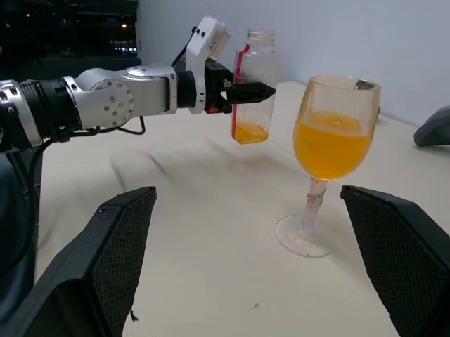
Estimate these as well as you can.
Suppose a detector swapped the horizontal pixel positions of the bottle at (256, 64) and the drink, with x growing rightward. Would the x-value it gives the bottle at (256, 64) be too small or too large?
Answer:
too large
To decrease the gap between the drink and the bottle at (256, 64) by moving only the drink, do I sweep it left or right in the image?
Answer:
left
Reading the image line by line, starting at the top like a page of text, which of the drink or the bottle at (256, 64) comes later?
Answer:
the drink
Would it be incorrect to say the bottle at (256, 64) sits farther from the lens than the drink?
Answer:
no
